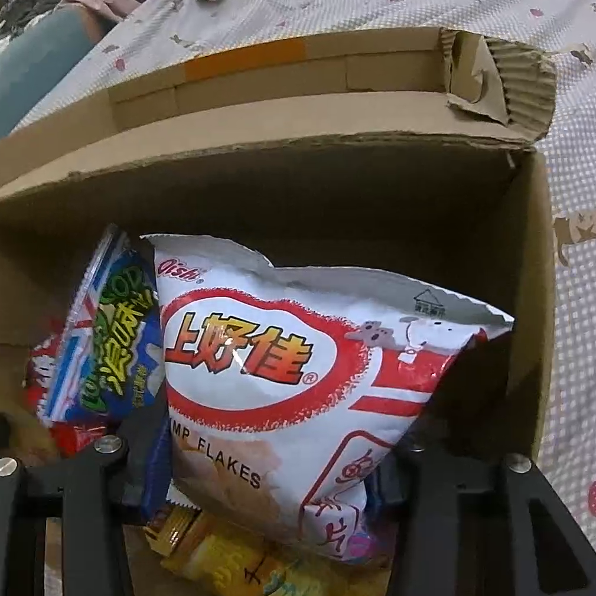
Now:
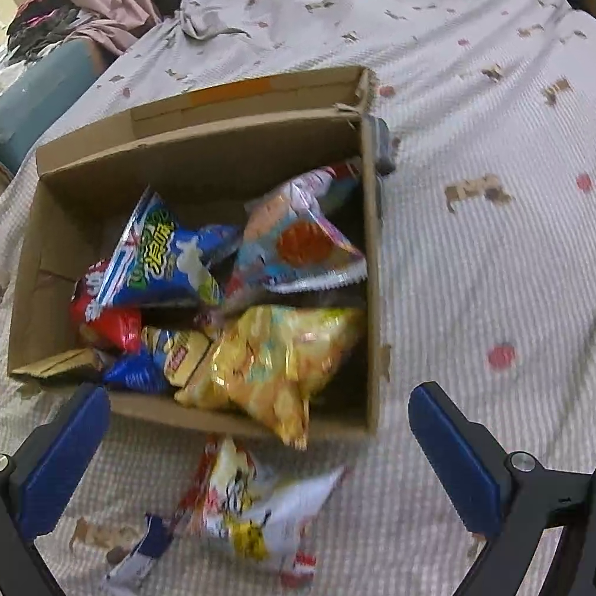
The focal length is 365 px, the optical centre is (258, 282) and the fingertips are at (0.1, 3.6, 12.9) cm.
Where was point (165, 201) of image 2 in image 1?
[136, 252]
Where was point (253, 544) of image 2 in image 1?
out of view
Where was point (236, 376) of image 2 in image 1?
[249, 579]
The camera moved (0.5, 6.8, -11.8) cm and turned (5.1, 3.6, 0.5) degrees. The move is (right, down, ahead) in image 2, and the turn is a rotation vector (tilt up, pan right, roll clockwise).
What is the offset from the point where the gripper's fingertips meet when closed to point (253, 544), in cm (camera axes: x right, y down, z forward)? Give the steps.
Same point in image 1: out of view, so can't triangulate
Estimated depth ~ 16.0 cm
Right of the camera ~ -0.3 cm
Down from the camera ~ 14.2 cm
Offset = (right, down, depth) - fingertips = (-0.3, 14.2, 16.0) - (0.1, 3.6, 12.9) = (-0.4, 10.6, 3.1) cm
Between the fingers? no
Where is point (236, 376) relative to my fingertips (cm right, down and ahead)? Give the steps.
Same point in image 1: (249, 579)
Lens distortion: too large to triangulate
Estimated depth ~ 21.3 cm
Right of the camera = (x - centre x) * depth / focal length = (236 - 258) * 21.3 / 365 = -1.3 cm
Down from the camera = (y - centre y) * depth / focal length = (376 - 282) * 21.3 / 365 = 5.5 cm
Offset = (right, down, depth) - fingertips = (-1.3, 5.5, 21.3) - (0.1, 3.6, 12.9) = (-1.4, 1.9, 8.4) cm
Between the fingers? no
